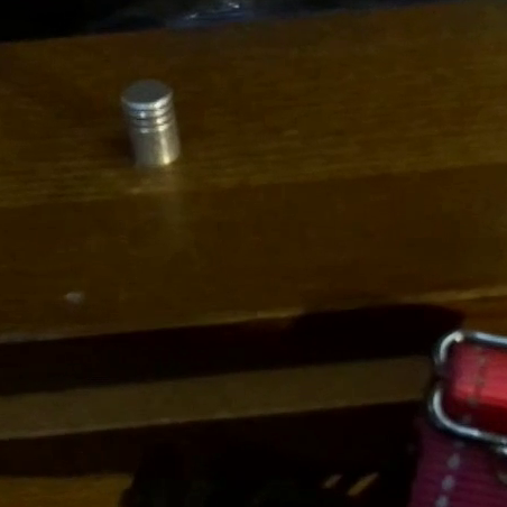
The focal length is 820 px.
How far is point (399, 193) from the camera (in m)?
0.185
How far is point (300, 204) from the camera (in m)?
0.185
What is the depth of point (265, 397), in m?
0.170
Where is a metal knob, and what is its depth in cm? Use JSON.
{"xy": [147, 99], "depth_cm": 18.9}
